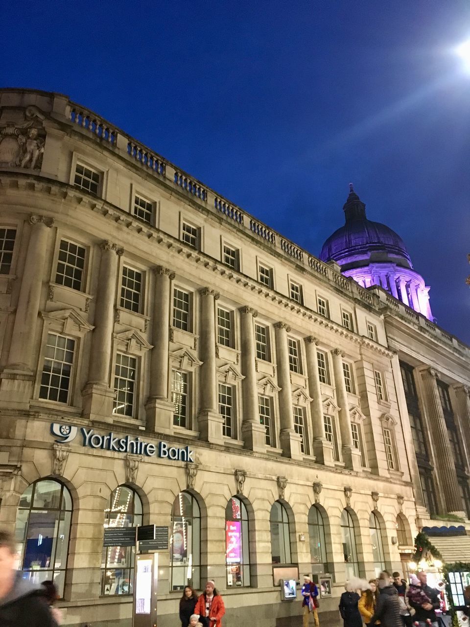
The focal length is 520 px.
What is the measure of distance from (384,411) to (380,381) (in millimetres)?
2407

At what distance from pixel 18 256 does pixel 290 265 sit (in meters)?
17.9

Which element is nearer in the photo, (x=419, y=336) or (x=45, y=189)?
(x=45, y=189)

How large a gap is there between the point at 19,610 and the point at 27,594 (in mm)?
99

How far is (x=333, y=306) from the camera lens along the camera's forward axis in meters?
36.3

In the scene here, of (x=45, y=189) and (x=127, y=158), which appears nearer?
(x=45, y=189)

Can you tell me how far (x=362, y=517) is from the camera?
1201 inches

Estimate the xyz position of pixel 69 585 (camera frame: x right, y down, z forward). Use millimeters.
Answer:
(-5420, 8894, 16875)

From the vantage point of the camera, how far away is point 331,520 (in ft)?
92.2

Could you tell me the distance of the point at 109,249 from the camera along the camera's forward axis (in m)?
22.8

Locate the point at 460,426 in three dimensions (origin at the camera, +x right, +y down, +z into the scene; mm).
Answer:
(21879, 10928, 49969)

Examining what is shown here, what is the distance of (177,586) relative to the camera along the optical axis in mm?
20250

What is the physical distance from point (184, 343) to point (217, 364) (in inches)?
88.1

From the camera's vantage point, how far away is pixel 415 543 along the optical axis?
33188 mm

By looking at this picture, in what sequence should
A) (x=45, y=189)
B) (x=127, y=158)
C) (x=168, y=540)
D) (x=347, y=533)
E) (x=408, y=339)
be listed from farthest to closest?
(x=408, y=339) > (x=347, y=533) > (x=127, y=158) > (x=45, y=189) > (x=168, y=540)

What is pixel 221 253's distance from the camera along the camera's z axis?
28.7 meters

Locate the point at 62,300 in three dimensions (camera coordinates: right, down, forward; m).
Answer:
(-6.92, -0.52, 20.69)

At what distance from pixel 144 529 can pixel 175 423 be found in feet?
24.9

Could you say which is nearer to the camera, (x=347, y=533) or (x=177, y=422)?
(x=177, y=422)

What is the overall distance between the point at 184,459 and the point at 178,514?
2.17 metres

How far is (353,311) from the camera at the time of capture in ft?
126

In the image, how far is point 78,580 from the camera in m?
17.0

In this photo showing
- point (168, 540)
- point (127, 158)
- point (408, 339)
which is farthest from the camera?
point (408, 339)
